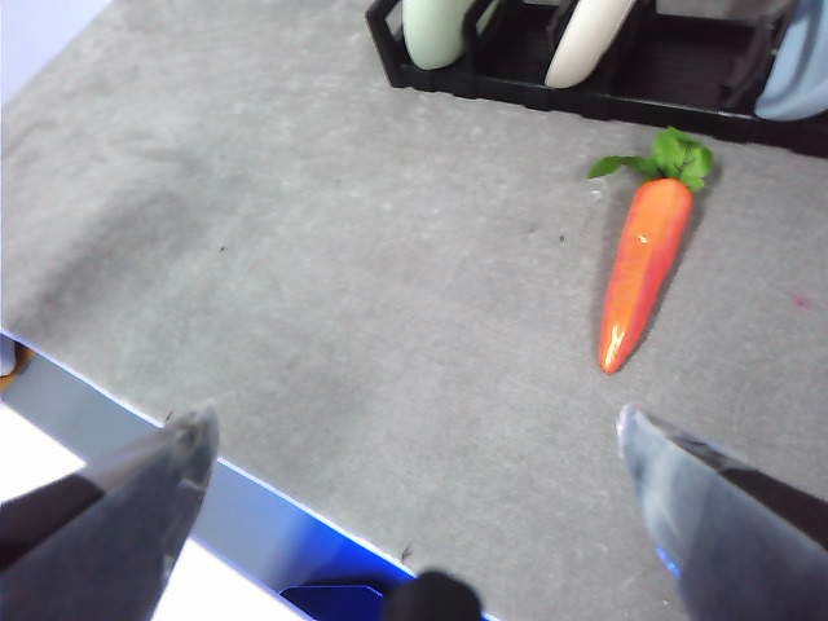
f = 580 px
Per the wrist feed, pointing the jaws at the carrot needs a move up.
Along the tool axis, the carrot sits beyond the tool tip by 306 mm.
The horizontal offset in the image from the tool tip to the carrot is 179 mm right.
